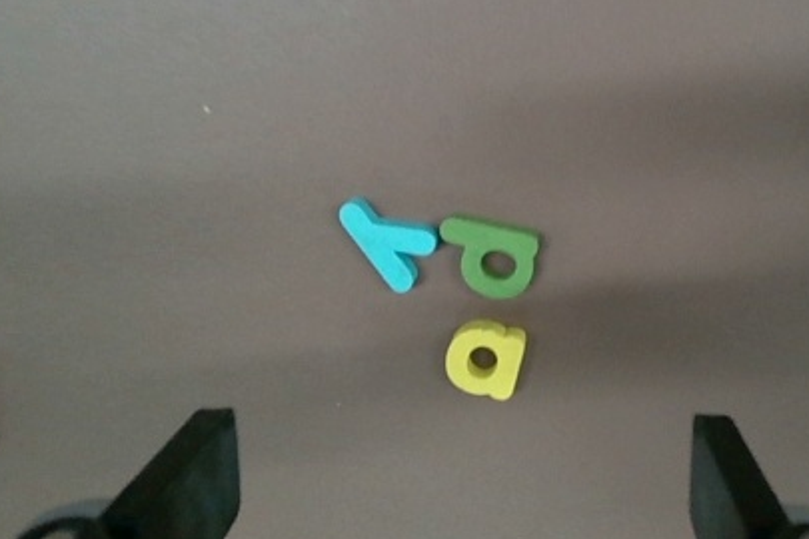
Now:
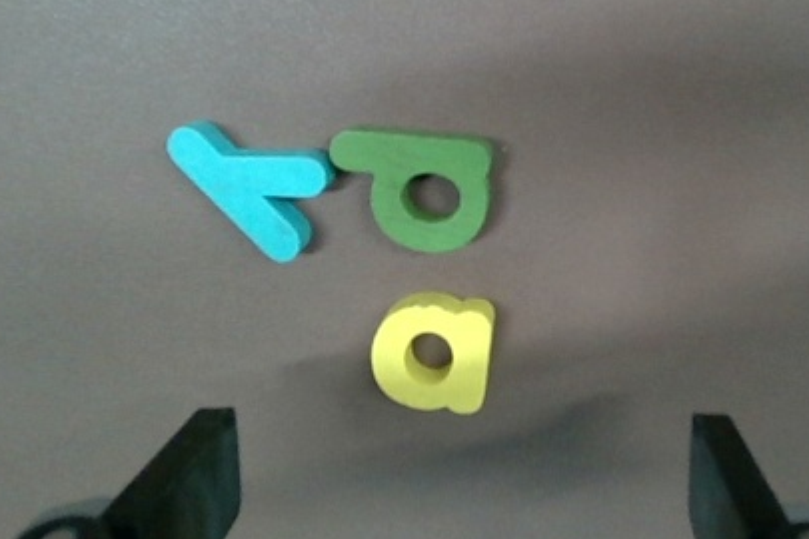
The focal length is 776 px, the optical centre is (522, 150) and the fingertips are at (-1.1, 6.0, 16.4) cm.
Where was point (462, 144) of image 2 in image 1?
[521, 235]
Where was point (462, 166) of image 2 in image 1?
[520, 248]
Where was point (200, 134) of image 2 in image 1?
[360, 208]
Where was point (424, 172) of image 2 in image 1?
[496, 249]
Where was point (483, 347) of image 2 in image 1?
[517, 358]
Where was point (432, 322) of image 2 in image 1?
[487, 340]
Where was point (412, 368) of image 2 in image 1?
[470, 368]
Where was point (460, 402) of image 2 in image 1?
[498, 391]
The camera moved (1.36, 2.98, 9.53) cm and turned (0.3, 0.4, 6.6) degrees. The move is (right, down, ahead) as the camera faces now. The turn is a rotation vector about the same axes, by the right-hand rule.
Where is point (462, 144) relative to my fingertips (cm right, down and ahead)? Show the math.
Same point in image 1: (521, 235)
Lens distortion: small
Corrected for the turn = (521, 235) rotated by (-0.3, -0.4, -6.6) degrees = (526, 239)
Shift in y = 239 - 144 = 95 px
Pixels from centre = 239 - 150 = 89 px
Depth = (focal length * move down - pixels from centre * move ahead) / shift = (776 * 2.98 - 89 * 9.53) / 95 = (2312.48 - 848.17) / 95 = 1464.31 / 95 = 15.4 cm
Right of the camera = (x - centre x) * depth / focal length = (462 - 522) * 15.4 / 776 = -1.2 cm
Down from the camera = (y - centre y) * depth / focal length = (144 - 150) * 15.4 / 776 = -0.1 cm
From the fingertips = (right, down, depth) - fingertips = (-1.2, -0.1, 15.4) - (-1.1, 6.0, 16.4) = (-0.1, -6.1, -1.0) cm
If I closed now, would that point be between the fingertips? no
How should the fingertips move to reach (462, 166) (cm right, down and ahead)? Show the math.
Same point in image 1: (520, 248)
Lens distortion: small
Corrected for the turn = (520, 248) rotated by (-0.3, -0.4, -6.6) degrees = (526, 252)
Shift in y = 252 - 166 = 86 px
Pixels from centre = 252 - 150 = 102 px
Depth = (focal length * move down - pixels from centre * move ahead) / shift = (776 * 2.98 - 102 * 9.53) / 86 = (2312.48 - 972.06) / 86 = 1340.42 / 86 = 15.6 cm
Right of the camera = (x - centre x) * depth / focal length = (462 - 522) * 15.6 / 776 = -1.2 cm
Down from the camera = (y - centre y) * depth / focal length = (166 - 150) * 15.6 / 776 = 0.3 cm
From the fingertips = (right, down, depth) - fingertips = (-1.2, 0.3, 15.6) - (-1.1, 6.0, 16.4) = (-0.1, -5.7, -0.8) cm
If I closed now, would that point be between the fingertips? no
